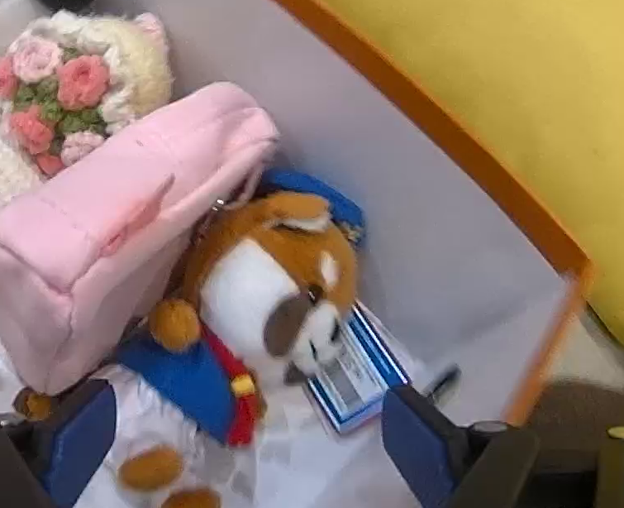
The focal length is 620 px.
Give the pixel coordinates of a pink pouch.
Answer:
(114, 228)

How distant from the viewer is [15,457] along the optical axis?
76 mm

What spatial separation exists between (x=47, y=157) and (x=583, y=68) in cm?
25.0

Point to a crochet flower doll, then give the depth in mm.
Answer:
(71, 78), 208 mm

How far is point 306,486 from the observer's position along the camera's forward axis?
24.5 centimetres

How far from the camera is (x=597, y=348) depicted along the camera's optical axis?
12.36 inches

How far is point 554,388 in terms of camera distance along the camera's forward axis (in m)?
0.289

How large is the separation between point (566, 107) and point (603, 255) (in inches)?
3.06

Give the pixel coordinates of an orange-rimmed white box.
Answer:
[228,4]

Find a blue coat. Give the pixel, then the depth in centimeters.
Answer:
[183,384], 22.0 centimeters

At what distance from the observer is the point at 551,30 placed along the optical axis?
0.916ft

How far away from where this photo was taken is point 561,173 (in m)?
0.287

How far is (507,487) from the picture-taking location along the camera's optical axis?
0.246 feet

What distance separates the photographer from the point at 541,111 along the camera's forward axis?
11.07 inches

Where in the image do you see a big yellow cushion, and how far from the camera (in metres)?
[593,4], 0.280 metres

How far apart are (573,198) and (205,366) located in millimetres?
196

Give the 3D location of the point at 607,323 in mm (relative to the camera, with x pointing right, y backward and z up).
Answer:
(165, -316, -38)

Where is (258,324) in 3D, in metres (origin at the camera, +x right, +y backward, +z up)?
(-0.019, -0.216, -0.025)
